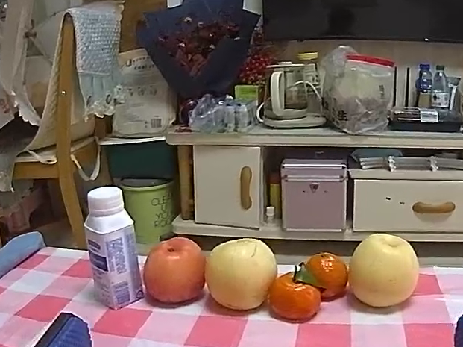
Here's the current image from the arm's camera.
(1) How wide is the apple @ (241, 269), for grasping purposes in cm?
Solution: 7.8 centimeters.
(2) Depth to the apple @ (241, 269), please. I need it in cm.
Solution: 47.9 centimeters.
